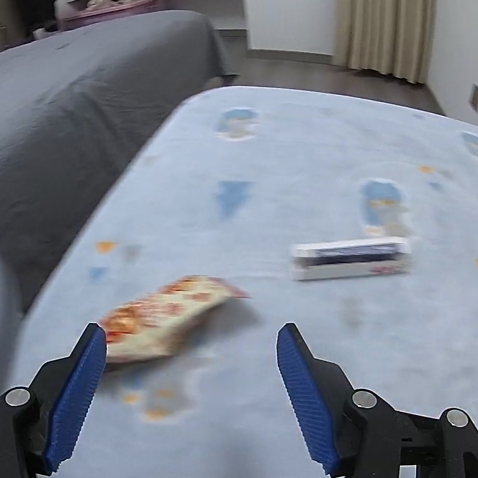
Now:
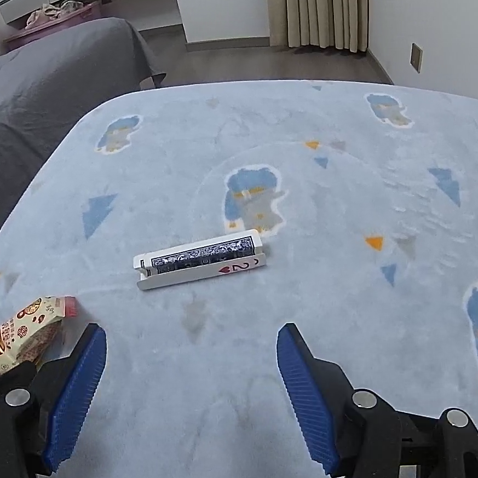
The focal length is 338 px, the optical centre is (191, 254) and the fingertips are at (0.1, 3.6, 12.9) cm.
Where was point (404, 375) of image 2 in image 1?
out of view
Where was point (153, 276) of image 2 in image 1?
[311, 268]
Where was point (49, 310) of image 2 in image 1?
[211, 288]
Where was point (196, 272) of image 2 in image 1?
[351, 269]
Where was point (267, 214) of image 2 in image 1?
[401, 225]
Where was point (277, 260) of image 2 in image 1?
[416, 268]
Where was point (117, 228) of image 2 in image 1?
[260, 216]
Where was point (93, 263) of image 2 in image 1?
[239, 247]
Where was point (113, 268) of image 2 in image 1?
[262, 255]
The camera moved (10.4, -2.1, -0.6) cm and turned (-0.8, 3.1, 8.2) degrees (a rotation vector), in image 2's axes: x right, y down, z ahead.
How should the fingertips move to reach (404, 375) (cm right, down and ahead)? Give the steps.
Same point in image 1: out of view, so can't triangulate
Depth by eye ≈ 17.0 cm
Right of the camera ≈ 13.3 cm
Down from the camera ≈ 7.6 cm
Offset = (right, down, depth) − fingertips = (13.3, 7.6, 17.0) − (0.1, 3.6, 12.9) = (13.2, 4.0, 4.1) cm
Would closing now pinch that exact spot? no
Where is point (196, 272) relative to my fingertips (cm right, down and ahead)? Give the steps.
Same point in image 1: (351, 269)
Lens distortion: too large to triangulate
Depth by eye ≈ 24.2 cm
Right of the camera = (x − centre x) × depth / focal length = (196 − 191) × 24.2 / 338 = 0.4 cm
Down from the camera = (y − centre y) × depth / focal length = (272 − 254) × 24.2 / 338 = 1.3 cm
Offset = (right, down, depth) − fingertips = (0.4, 1.3, 24.2) − (0.1, 3.6, 12.9) = (0.3, -2.3, 11.3) cm
Would closing now pinch that exact spot? no
